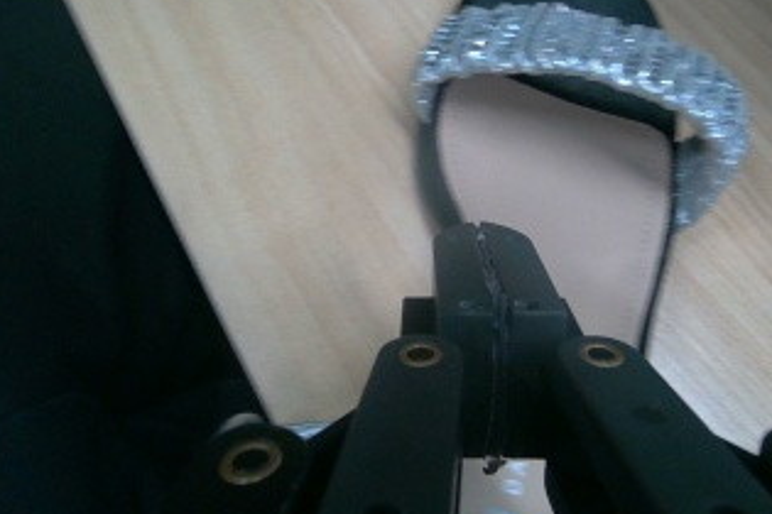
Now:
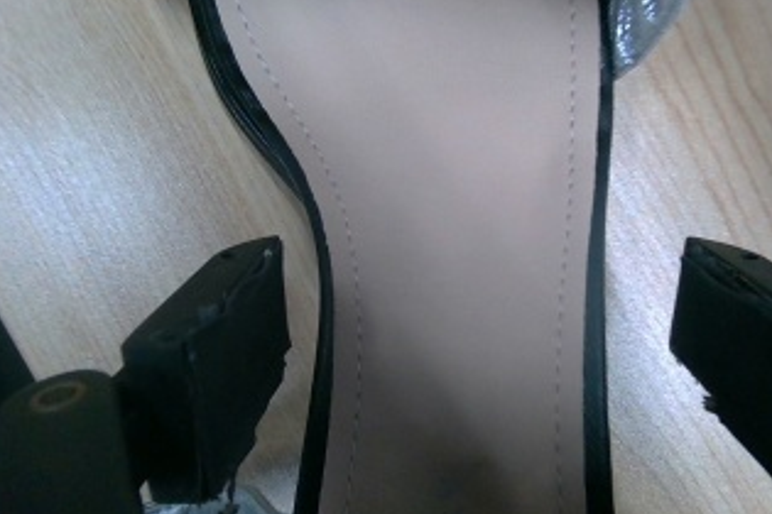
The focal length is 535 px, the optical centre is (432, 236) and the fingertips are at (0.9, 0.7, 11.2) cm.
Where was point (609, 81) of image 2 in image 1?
[669, 232]
